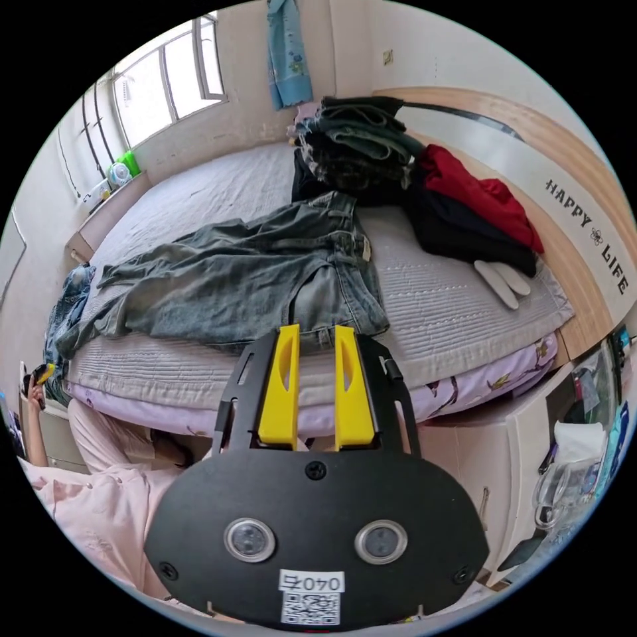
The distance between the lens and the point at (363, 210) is 45.9 cm.
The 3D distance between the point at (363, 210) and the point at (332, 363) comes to 44.5 cm.
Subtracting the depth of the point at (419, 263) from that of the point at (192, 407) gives -11.6 cm.
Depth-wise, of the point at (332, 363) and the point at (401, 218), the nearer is the point at (332, 363).
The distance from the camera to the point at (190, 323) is 27.7 cm.
